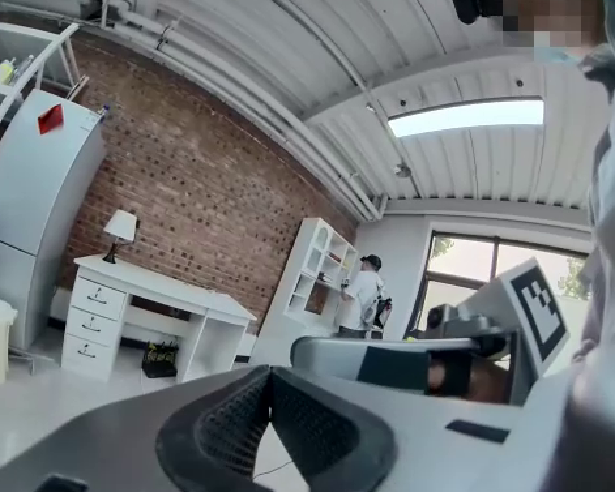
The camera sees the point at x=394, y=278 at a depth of 2.938 metres.
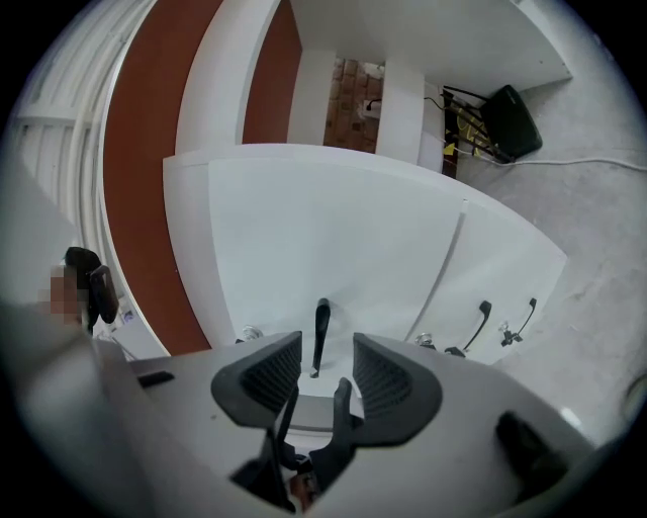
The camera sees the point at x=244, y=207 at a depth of 0.090 metres.
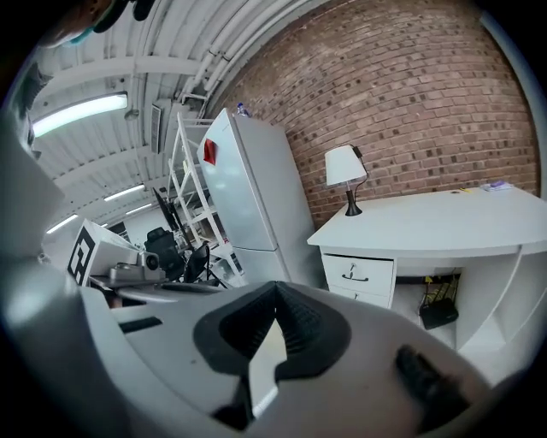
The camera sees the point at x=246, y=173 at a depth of 0.648 metres.
